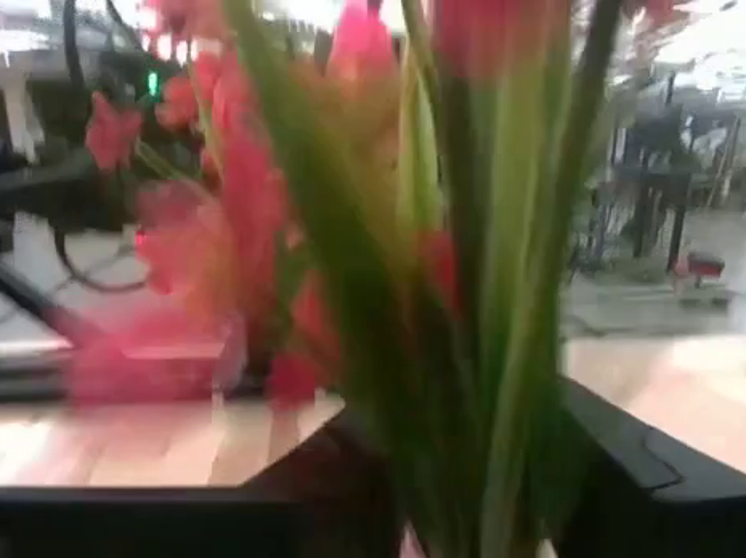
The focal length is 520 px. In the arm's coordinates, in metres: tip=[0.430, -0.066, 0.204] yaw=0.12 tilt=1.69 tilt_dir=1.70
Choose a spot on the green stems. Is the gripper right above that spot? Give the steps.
Green stems: at (450, 321)
Going straight down, the gripper lands: below the image
Error right in the image ≈ -0.007 m
Error up in the image ≈ -0.025 m (as if seen from straight overhead; perspective puts the point's pixel above the landing spot)
Image right, in the arm's axes = (cos(yaw), sin(yaw)) = (cos(0.12), sin(0.12)) = (0.993, 0.120)
Image up, in the arm's axes = (-sin(yaw), cos(yaw)) = (-0.120, 0.993)
Move = error right × image right + error up × image up = -0.007 × (0.993, 0.120) + (-0.025) × (-0.120, 0.993) = (-0.004, -0.026) m
Goal = tip + move = (0.430, -0.066) + (-0.004, -0.026) = (0.426, -0.092) m
Distance to move = √((-0.004)² + (-0.026)²) = 0.026 m
Lined up (within 0.02 m)? 0.026 ≥ 0.02, so no
